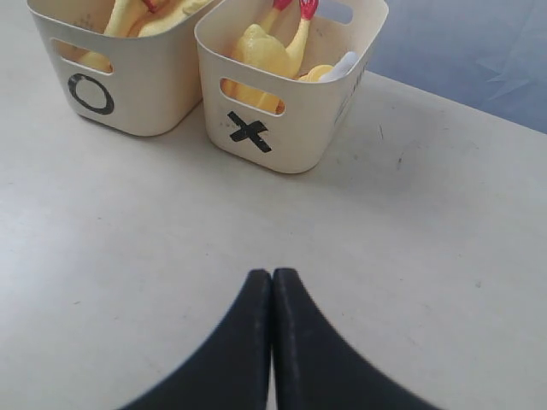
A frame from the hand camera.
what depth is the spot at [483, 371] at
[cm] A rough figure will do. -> The depth is 38 cm.
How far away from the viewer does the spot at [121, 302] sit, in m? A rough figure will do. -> Its depth is about 0.39 m.
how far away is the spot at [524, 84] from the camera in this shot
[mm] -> Approximately 716 mm.
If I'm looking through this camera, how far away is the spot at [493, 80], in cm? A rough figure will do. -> It's 74 cm away.
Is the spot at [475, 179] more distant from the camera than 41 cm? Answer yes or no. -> yes
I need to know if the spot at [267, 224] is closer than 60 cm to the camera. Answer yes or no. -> yes
